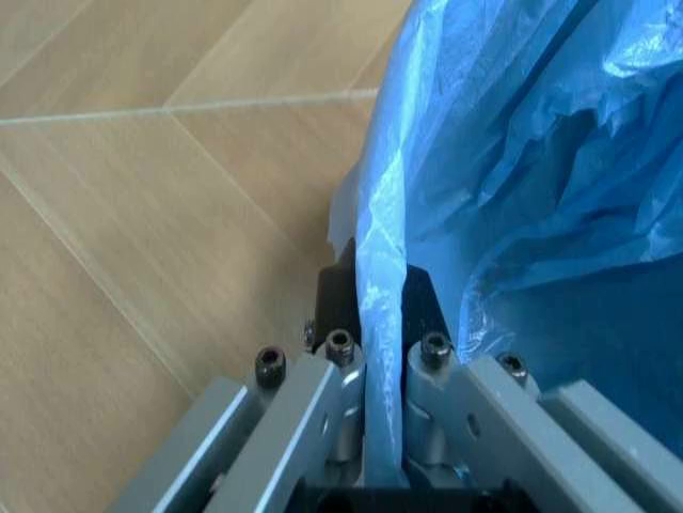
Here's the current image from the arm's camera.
(1) distance the spot at pixel (180, 58) and the spot at pixel (174, 355)
Use meters. No need to be exact.
Solution: 0.24 m
(2) From where the camera is, is the spot at pixel (196, 177) the more distant one compared to the spot at pixel (105, 385)?
Solution: Yes
(3) farther from camera: the spot at pixel (180, 58) or the spot at pixel (53, 383)?
Solution: The spot at pixel (180, 58)
